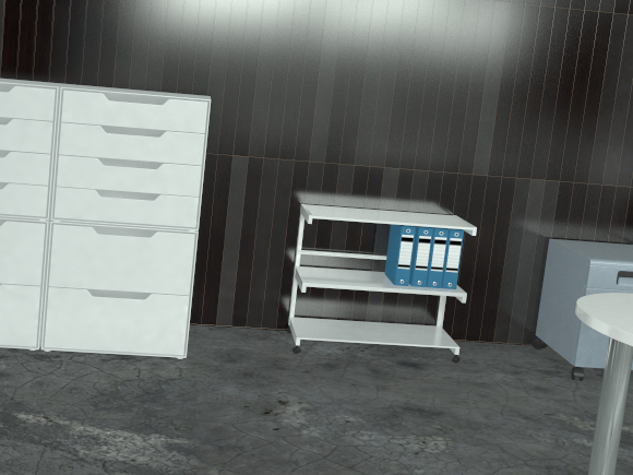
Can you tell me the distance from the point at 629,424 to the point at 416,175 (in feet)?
5.20

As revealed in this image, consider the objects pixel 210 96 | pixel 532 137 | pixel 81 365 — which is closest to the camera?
pixel 81 365

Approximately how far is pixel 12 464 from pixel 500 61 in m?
3.04

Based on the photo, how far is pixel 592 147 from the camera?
5.00 metres

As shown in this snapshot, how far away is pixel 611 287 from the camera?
14.9ft

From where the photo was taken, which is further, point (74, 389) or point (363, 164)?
point (363, 164)

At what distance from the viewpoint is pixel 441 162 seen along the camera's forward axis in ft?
16.2

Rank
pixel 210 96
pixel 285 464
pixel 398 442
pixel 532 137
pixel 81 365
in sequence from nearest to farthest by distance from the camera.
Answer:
pixel 285 464 → pixel 398 442 → pixel 81 365 → pixel 210 96 → pixel 532 137

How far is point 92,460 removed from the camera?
3.21m

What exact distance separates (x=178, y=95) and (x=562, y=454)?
87.5 inches

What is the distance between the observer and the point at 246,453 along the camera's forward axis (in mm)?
3390

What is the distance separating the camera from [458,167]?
16.2 ft

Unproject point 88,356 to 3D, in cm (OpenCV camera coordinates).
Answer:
(-100, 52, 428)

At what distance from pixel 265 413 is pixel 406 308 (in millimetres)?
1467

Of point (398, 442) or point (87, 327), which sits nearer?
point (398, 442)

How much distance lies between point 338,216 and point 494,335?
120 cm

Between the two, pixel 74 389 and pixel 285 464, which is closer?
pixel 285 464

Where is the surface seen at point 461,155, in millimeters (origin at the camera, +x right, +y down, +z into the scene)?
(736, -418, 4928)

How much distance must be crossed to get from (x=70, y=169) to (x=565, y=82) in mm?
2509

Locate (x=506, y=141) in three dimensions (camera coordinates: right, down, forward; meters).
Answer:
(0.97, -0.49, 4.94)

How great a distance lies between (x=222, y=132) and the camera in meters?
4.77

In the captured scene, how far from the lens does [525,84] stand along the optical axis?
490cm

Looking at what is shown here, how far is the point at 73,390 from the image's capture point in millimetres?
3841
